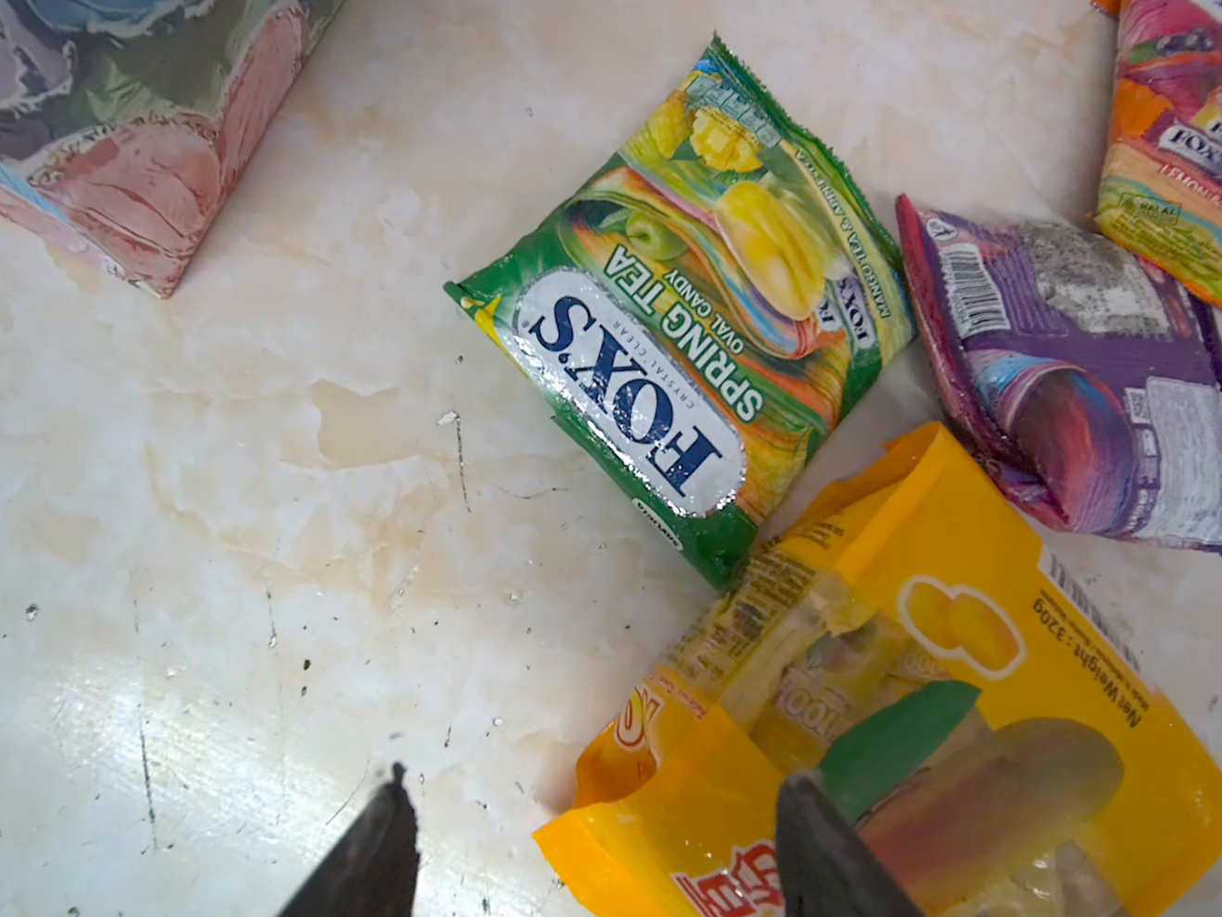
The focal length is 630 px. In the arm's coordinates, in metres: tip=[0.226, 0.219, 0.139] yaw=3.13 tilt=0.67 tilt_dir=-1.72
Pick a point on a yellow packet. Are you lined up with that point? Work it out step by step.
Yellow packet: at (982, 700)
Spot straight below the gripper: (545, 684)
Offset right in the picture ≈ 0.117 m
Offset up in the picture ≈ 0.002 m
Picture right, in the arm's axes = (cos(yaw), sin(yaw)) = (cos(3.13), sin(3.13)) = (-1.000, 0.012)
Picture up, in the arm's axes = (-sin(yaw), cos(yaw)) = (-0.012, -1.000)
Move = offset right × picture right + offset up × picture up = 0.117 × (-1.000, 0.012) + 0.002 × (-0.012, -1.000) = (-0.117, -0.001) m
Goal = tip + move = (0.226, 0.219) + (-0.117, -0.001) = (0.109, 0.218) m
Length of the move = √((-0.117)² + (-0.001)²) = 0.117 m
Lined up (within 0.02 m)? 0.117 ≥ 0.02, so no
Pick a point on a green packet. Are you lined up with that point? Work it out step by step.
Green packet: at (690, 313)
Spot straight below the gripper: (545, 684)
Offset right in the picture ≈ 0.047 m
Offset up in the picture ≈ 0.118 m
Picture right, in the arm's axes = (cos(yaw), sin(yaw)) = (cos(3.13), sin(3.13)) = (-1.000, 0.012)
Picture up, in the arm's axes = (-sin(yaw), cos(yaw)) = (-0.012, -1.000)
Move = offset right × picture right + offset up × picture up = 0.047 × (-1.000, 0.012) + 0.118 × (-0.012, -1.000) = (-0.048, -0.117) m
Goal = tip + move = (0.226, 0.219) + (-0.048, -0.117) = (0.178, 0.102) m
Length of the move = √((-0.048)² + (-0.117)²) = 0.126 m
Lined up (within 0.02 m)? 0.126 ≥ 0.02, so no
